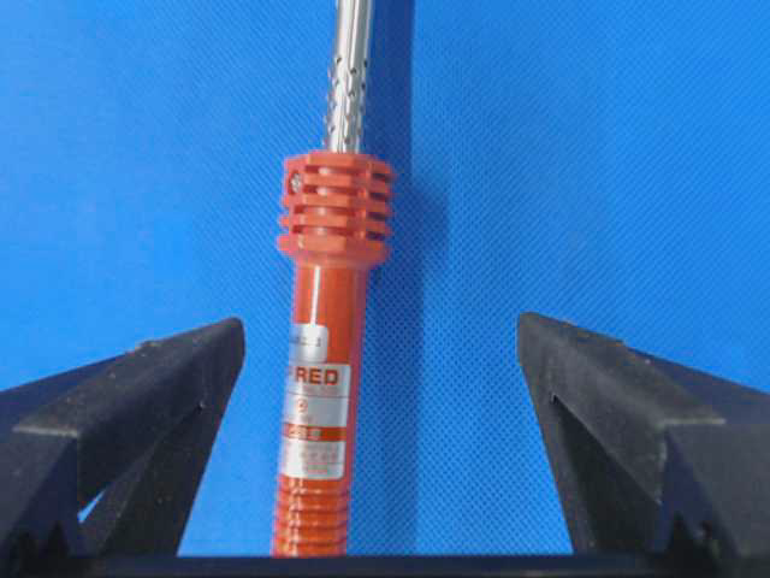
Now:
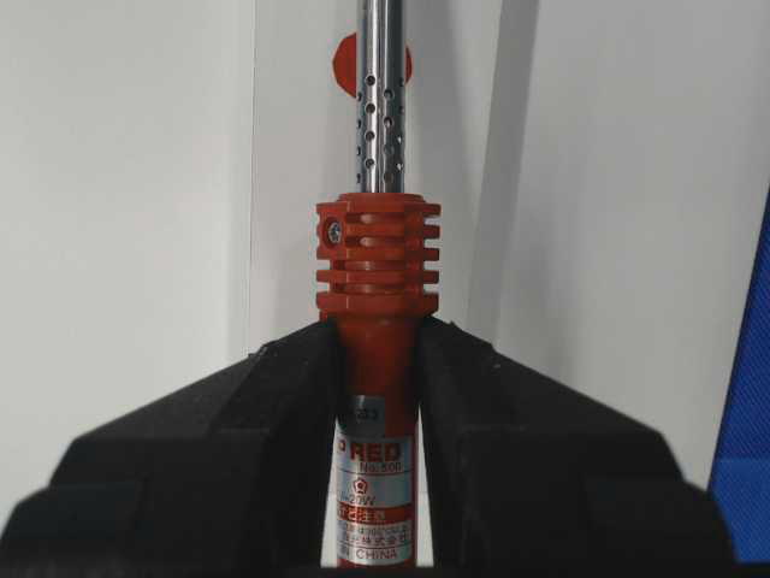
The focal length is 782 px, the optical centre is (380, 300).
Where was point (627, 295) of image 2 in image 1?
out of view
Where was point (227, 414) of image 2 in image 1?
on the gripper
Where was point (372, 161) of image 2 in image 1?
moved
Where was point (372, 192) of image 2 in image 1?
moved
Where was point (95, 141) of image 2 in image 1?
out of view
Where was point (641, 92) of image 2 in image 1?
out of view
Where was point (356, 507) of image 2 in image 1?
moved
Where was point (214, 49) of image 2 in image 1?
out of view
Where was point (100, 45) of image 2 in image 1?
out of view
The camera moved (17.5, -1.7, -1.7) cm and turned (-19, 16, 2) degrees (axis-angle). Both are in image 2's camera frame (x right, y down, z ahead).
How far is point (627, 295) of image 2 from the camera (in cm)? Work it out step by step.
Same point in image 1: out of view, so can't triangulate
Estimated depth ~ 22.6 cm
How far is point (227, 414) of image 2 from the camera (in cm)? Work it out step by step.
Same point in image 1: it moves with the camera, so can't triangulate
Estimated depth ~ 9.0 cm
